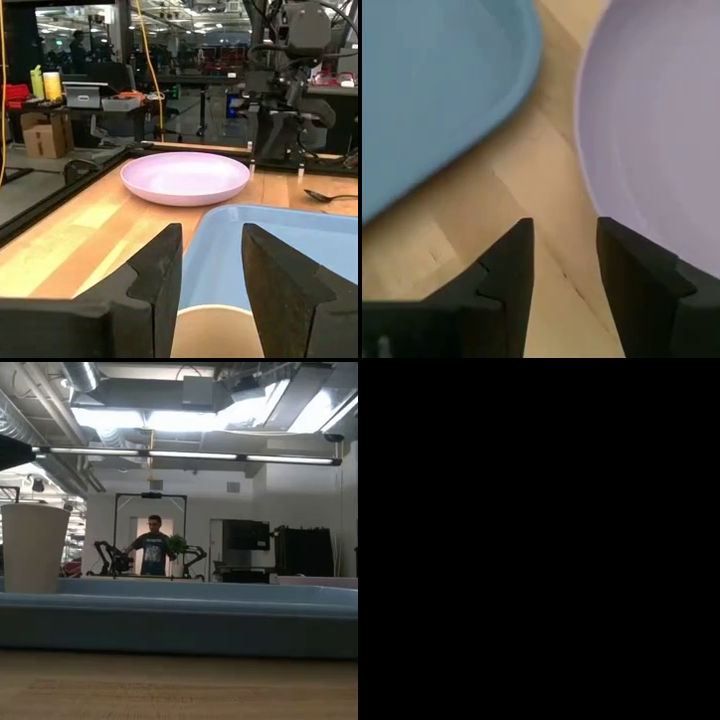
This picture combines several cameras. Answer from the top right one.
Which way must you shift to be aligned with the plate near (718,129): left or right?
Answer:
right
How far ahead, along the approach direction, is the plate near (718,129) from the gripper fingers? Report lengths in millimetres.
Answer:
101
